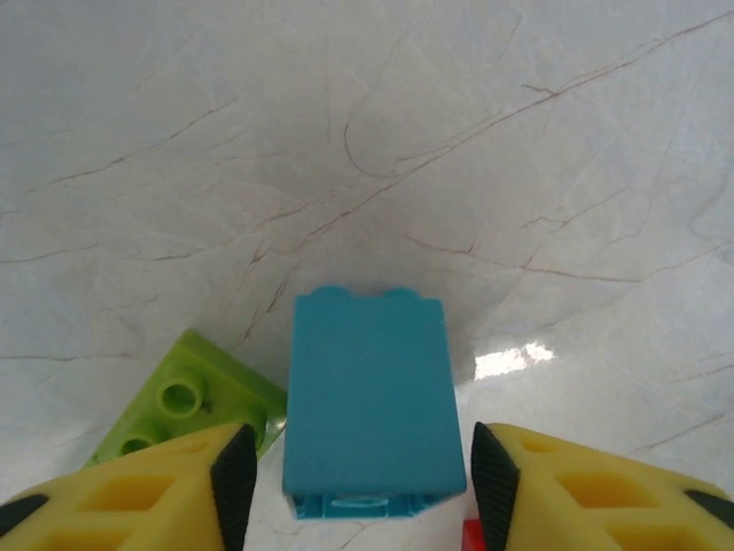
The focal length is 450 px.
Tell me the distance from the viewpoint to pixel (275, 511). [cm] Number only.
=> 12.0
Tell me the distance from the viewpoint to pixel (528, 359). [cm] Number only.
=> 11.5
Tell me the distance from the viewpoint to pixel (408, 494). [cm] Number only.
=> 7.7
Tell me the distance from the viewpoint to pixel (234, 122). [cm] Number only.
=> 9.6
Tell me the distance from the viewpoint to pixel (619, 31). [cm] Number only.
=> 9.7
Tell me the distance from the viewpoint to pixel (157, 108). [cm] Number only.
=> 9.4
